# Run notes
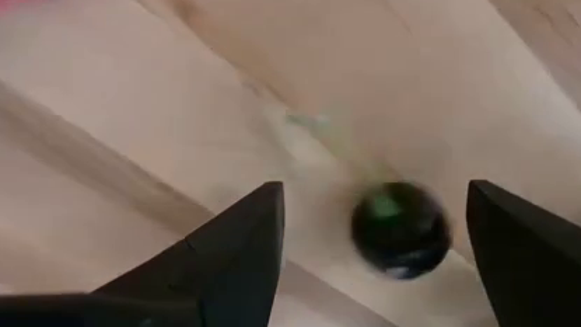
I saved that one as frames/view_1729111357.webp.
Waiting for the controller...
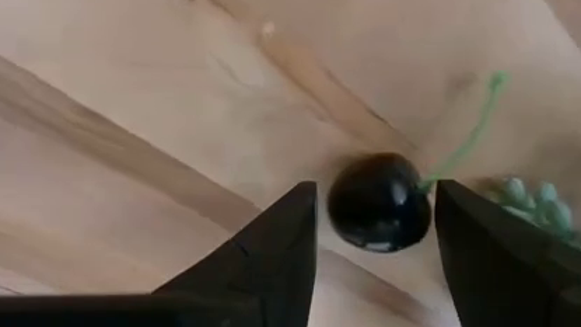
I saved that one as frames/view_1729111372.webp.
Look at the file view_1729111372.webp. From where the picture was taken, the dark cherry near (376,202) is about 11 centimetres away.
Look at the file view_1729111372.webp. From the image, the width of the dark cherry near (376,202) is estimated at 3 centimetres.
